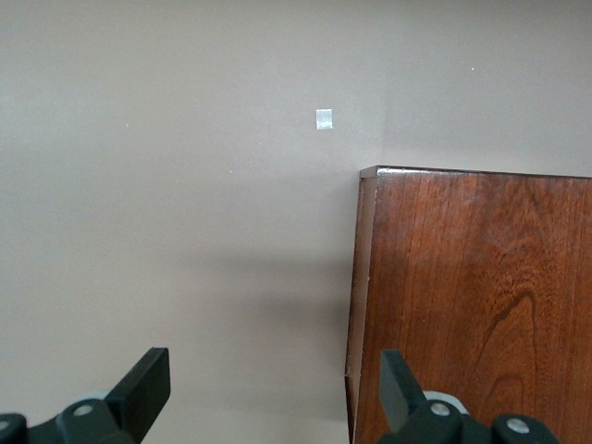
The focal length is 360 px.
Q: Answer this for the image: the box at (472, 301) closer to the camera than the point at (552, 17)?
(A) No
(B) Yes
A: B
